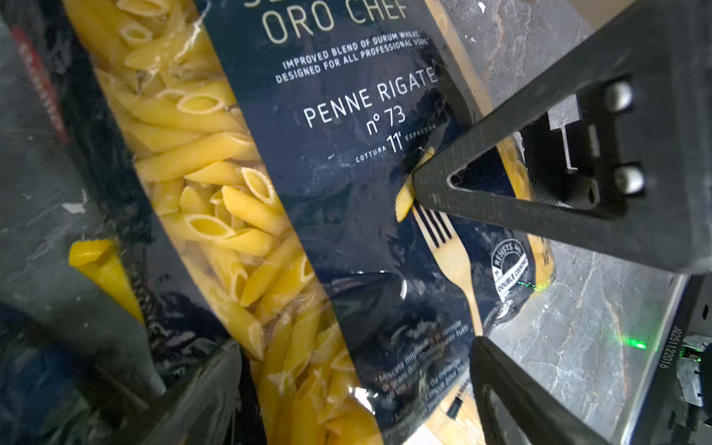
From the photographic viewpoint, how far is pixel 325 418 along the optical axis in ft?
0.303

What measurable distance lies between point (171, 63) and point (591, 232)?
14.5 cm

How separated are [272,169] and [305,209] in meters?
0.018

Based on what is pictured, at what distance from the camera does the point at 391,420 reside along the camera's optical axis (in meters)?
0.098

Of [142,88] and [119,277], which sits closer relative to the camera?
[142,88]

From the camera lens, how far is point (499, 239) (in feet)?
0.411

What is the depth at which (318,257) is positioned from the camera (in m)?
0.095

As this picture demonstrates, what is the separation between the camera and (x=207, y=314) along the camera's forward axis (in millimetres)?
87

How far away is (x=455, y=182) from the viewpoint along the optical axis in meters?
0.110

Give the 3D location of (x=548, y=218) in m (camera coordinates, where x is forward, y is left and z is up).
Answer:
(0.085, -0.064, 0.002)

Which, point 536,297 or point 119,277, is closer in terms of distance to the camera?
point 119,277

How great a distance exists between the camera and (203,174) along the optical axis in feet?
0.288

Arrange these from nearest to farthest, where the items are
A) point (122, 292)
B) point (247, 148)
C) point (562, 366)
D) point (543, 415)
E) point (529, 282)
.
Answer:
1. point (543, 415)
2. point (247, 148)
3. point (122, 292)
4. point (529, 282)
5. point (562, 366)

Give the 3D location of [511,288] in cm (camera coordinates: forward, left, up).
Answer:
(12.9, -7.7, -3.0)

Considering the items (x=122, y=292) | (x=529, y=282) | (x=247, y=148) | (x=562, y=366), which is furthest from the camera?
(x=562, y=366)

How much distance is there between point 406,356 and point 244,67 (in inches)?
4.60

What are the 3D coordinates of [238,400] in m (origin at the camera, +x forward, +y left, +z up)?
(0.089, 0.040, -0.056)

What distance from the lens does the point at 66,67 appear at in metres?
0.082

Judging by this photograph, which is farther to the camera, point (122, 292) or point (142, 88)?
point (122, 292)

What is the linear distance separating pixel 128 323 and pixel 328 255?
0.382 ft

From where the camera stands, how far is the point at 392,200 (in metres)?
0.105

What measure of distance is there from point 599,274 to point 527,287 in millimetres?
163

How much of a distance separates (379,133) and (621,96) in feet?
0.235
